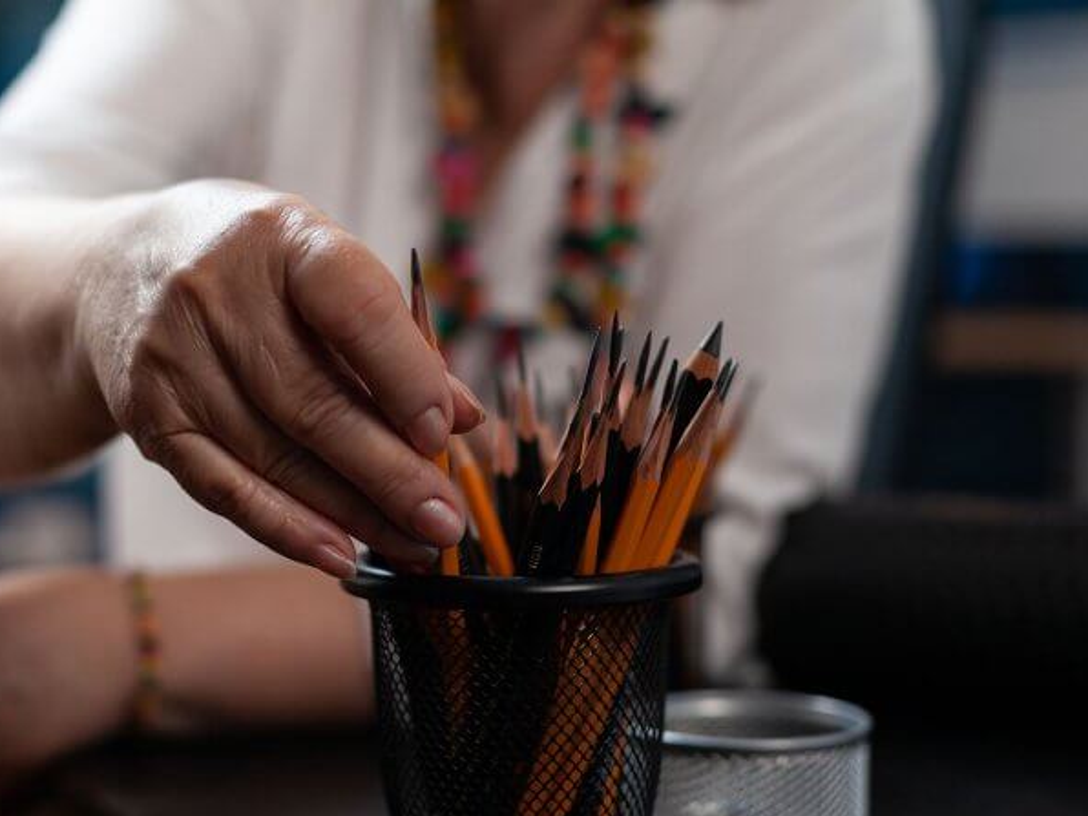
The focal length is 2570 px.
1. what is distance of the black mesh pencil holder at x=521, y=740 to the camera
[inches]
I'd say 27.0 inches.
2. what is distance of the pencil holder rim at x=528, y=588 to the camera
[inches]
I'd say 26.4 inches.
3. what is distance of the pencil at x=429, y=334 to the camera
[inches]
I'd say 26.8 inches.
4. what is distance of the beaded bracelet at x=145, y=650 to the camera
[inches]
I'd say 37.7 inches.
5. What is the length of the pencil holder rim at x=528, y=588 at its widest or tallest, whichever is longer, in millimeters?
close to 94 millimeters
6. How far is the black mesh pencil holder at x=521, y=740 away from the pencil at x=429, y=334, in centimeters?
~11.1 centimeters
